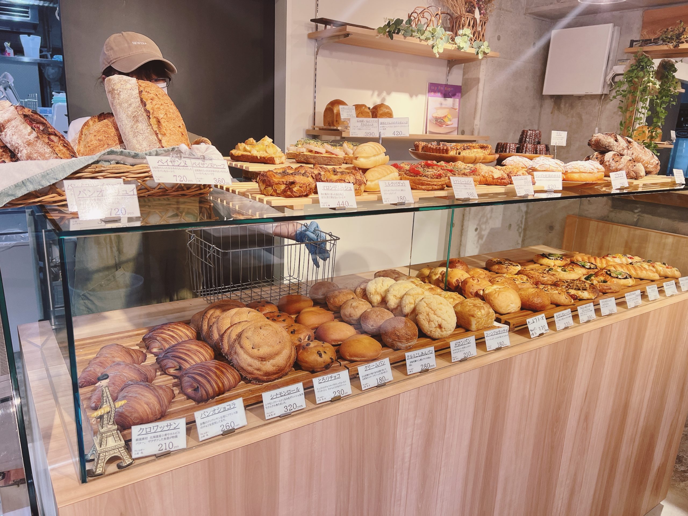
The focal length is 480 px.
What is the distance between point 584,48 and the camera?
4348mm

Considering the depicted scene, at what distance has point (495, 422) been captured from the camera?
150 cm

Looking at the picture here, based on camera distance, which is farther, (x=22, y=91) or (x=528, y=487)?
(x=22, y=91)

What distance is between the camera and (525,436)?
1.62 metres

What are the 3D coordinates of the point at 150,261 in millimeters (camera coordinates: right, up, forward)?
(-440, -8, 1089)

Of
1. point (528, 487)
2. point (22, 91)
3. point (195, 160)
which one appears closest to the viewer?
point (195, 160)

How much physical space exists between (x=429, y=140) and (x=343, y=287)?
9.66 feet

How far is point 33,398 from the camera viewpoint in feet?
3.64

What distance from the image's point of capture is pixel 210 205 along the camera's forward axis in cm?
107

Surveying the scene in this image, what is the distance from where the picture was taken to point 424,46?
3.62m

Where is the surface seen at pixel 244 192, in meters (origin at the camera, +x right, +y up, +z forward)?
(-0.27, 0.18, 1.29)

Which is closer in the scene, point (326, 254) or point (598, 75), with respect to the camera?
point (326, 254)

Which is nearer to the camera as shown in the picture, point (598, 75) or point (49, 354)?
point (49, 354)

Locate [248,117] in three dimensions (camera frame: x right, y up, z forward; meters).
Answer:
(-0.70, 1.03, 3.50)

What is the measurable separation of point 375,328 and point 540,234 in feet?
4.11

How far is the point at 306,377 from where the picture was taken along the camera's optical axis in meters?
1.14

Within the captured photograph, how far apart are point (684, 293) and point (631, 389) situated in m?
0.53

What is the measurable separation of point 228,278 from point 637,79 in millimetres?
3496

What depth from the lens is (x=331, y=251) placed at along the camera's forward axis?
1361 mm

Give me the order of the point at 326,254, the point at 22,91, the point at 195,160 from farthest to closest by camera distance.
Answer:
the point at 22,91 > the point at 326,254 > the point at 195,160

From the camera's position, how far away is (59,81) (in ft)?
9.24

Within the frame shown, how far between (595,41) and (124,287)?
4.63 m

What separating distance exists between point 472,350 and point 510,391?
0.23m
